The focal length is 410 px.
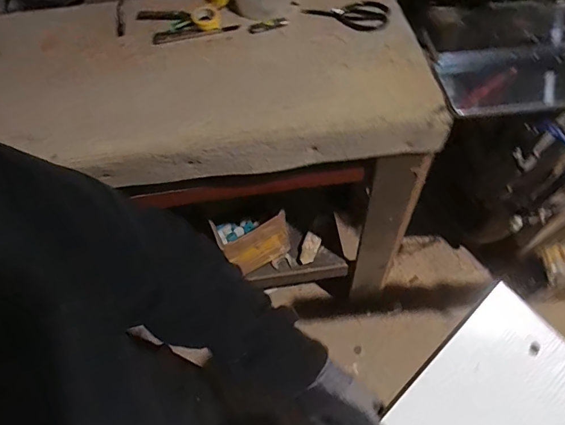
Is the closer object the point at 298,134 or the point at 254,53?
the point at 298,134

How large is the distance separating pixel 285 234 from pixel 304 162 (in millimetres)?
444

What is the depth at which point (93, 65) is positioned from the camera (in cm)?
87.0

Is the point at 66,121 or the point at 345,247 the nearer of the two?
the point at 66,121

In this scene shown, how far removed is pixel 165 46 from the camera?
860 mm

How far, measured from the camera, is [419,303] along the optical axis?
1.410 metres

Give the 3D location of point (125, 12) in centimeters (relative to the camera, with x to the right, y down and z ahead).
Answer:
(-35.3, -45.0, 91.9)

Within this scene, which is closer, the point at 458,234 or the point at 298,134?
the point at 298,134

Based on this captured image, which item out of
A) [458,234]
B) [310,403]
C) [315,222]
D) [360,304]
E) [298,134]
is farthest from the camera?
[458,234]

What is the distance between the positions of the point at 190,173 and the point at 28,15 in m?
0.582

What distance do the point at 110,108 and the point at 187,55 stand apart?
0.634 feet

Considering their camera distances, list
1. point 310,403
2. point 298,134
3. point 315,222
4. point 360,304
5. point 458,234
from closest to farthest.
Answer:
point 310,403 < point 298,134 < point 315,222 < point 360,304 < point 458,234

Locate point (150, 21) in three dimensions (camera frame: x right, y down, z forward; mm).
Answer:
(-292, -422, 903)

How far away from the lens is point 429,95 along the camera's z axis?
721 millimetres

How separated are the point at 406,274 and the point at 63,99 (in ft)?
4.133

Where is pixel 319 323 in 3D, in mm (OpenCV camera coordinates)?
(134, 399, 1493)

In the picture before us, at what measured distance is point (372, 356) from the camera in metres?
1.392

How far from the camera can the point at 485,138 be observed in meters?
1.370

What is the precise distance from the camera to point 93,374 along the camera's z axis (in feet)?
1.326

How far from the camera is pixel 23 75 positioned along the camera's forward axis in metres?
0.851

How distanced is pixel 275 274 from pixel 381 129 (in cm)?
64.8

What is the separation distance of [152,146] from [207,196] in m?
0.183

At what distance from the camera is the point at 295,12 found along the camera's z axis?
893mm
